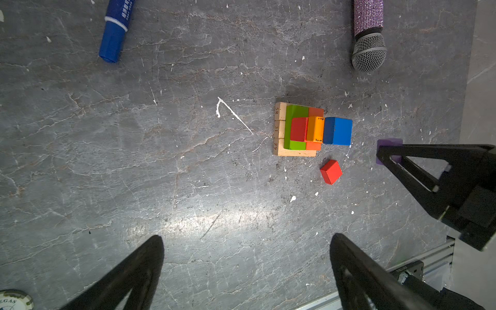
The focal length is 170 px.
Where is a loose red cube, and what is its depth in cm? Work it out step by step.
Position in the image: (331, 172)
Opposite edges: (322, 176), (340, 167)
Size in the image = √((340 - 322)² + (176 - 167)²) = 20 px
True size ≈ 3.6 cm
Distance = focal length · true size / size in the image = 170 · 3.6 / 20 = 30.6 cm
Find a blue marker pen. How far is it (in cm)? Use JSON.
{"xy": [114, 32], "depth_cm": 17.1}
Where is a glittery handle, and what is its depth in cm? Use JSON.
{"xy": [368, 14], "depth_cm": 28.1}
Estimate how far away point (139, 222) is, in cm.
20.7
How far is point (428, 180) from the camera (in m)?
0.208
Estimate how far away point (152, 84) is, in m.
0.201
